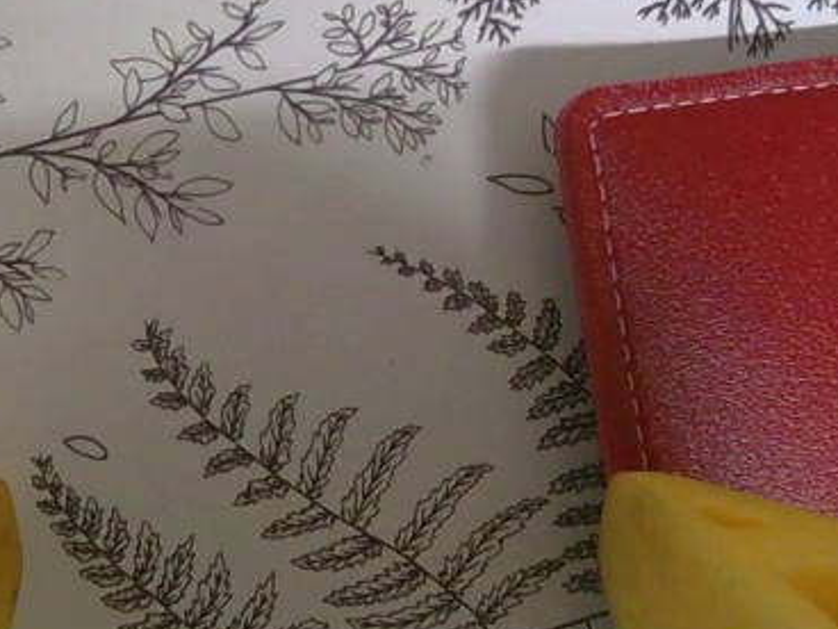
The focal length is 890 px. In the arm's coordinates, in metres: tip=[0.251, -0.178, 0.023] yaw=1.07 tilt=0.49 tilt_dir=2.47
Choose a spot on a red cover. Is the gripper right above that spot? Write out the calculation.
Red cover: pixel (814, 281)
Where the gripper would land: (305, 486)
Gap right in the picture ≈ 0.056 m
Gap up in the picture ≈ 0.023 m
Picture right, in the arm's axes = (cos(yaw), sin(yaw)) = (cos(1.07), sin(1.07)) = (0.480, 0.877)
Picture up, in the arm's axes = (-sin(yaw), cos(yaw)) = (-0.877, 0.480)
Move = gap right * picture right + gap up * picture up = 0.056 * (0.480, 0.877) + 0.023 * (-0.877, 0.480) = (0.007, 0.060) m
New position = tip + move = (0.251, -0.178) + (0.007, 0.060) = (0.258, -0.118) m
Distance to move = sqrt(0.007^2 + 0.060^2) = 0.060 m
Lined up (within 0.02 m)? 0.060 >= 0.02, so no
